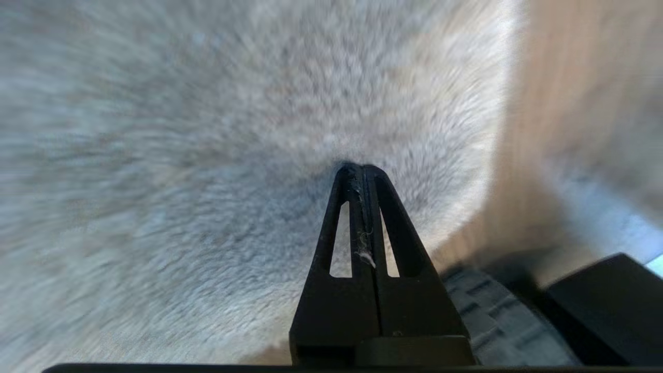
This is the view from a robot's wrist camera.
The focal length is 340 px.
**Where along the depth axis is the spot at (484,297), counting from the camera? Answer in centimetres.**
23.9 centimetres.

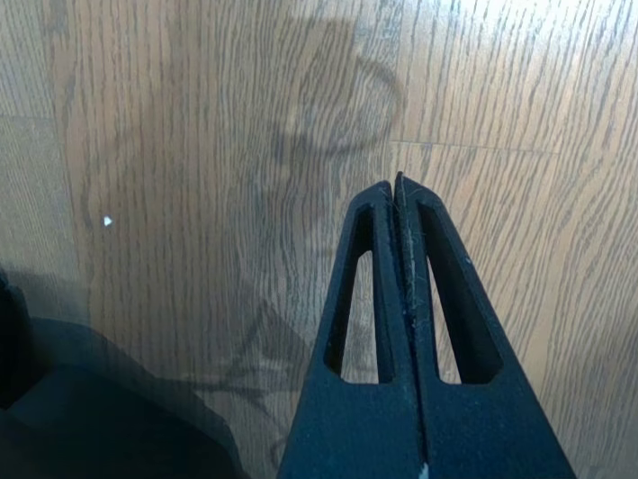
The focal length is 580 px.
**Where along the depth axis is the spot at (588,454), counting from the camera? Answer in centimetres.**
54.6 centimetres.

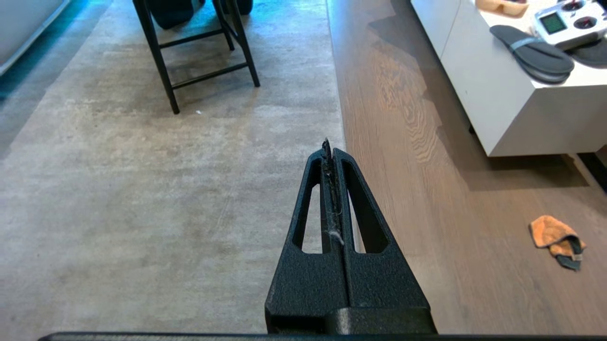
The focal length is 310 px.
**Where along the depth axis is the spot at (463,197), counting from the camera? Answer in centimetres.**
110.5 centimetres.

